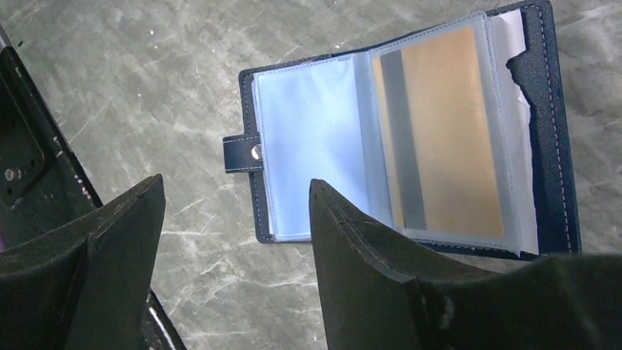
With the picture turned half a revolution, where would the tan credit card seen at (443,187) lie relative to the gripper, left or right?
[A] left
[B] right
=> [A]
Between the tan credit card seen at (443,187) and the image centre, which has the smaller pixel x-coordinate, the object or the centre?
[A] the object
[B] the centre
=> [B]
